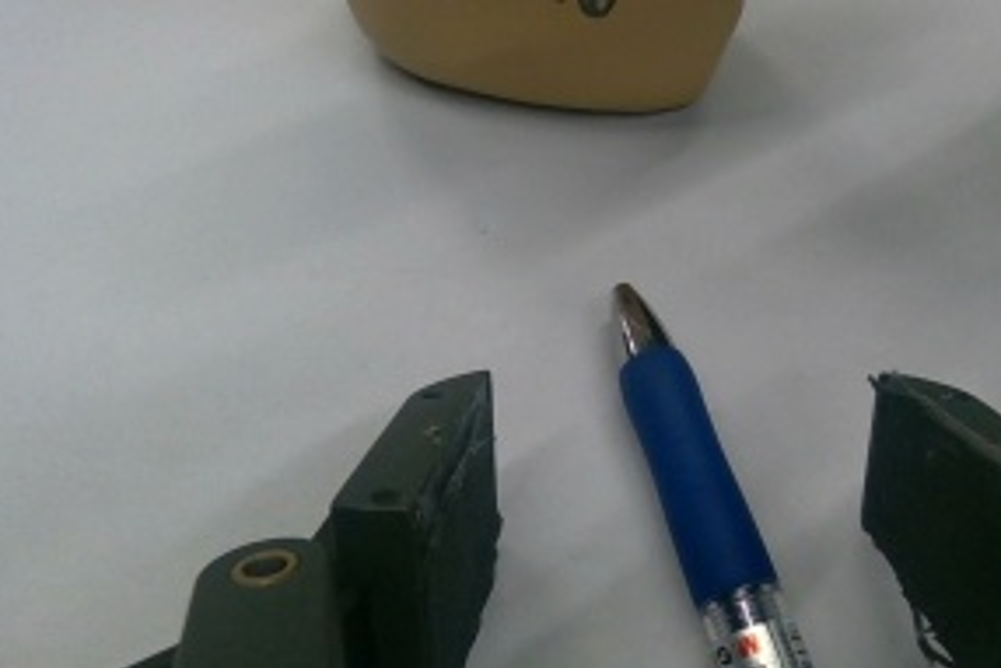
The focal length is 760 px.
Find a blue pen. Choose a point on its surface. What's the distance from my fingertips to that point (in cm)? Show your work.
Where the fingertips would meet: at (672, 433), depth: about 11.2 cm
Blue pen: at (761, 662), depth: about 9.6 cm
Ahead = object depth - fingertip depth = 9.6 - 11.2 = -1.6 cm
Right of the fingertips: about 1.0 cm
Down from the fingertips: about 2.9 cm
Total distance = sqrt(ahead^2 + right^2 + down^2) = sqrt((-1.6)^2 + 1.0^2 + 2.9^2) = 3.5 cm
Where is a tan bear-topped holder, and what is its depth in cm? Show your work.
Position in the image: (561, 54)
Opposite edges: (386, 55), (719, 55)
Apparent size = 719 - 386 = 333 px
Actual size: about 6.6 cm
Depth = focal length * actual size / apparent size = 760 * 6.6 / 333 = 15.1 cm
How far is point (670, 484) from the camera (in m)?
0.108
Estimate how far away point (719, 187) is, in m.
0.152
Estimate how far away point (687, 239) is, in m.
0.144
